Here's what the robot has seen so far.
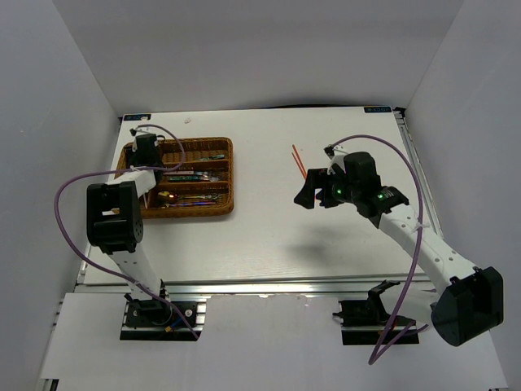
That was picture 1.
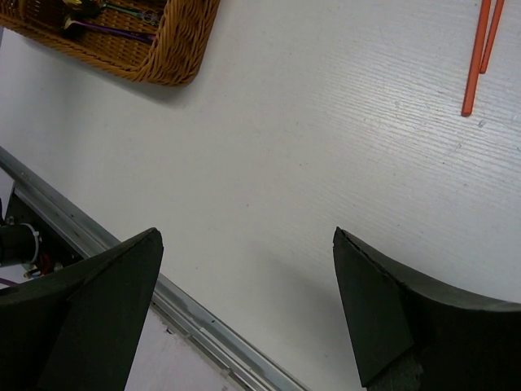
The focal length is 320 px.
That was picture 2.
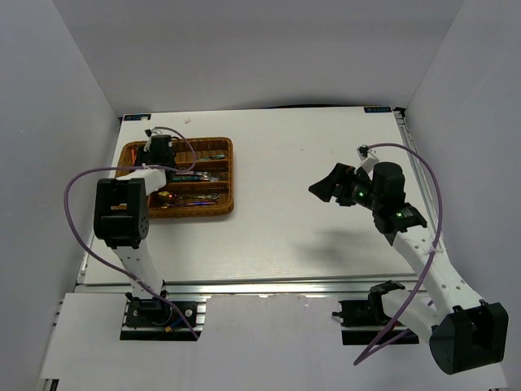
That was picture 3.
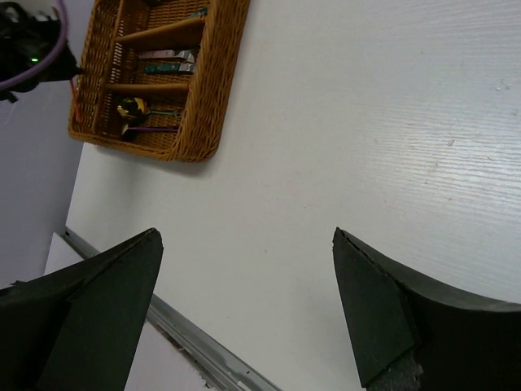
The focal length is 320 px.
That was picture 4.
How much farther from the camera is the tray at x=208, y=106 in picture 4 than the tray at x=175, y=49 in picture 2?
9.5 centimeters
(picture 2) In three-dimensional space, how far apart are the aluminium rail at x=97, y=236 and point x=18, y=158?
About 24.6 centimeters
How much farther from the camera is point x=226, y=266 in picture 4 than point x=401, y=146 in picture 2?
14.3 centimeters
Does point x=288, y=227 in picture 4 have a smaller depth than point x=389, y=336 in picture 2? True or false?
False
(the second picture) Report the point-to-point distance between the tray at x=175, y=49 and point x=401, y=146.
About 24.4 centimeters
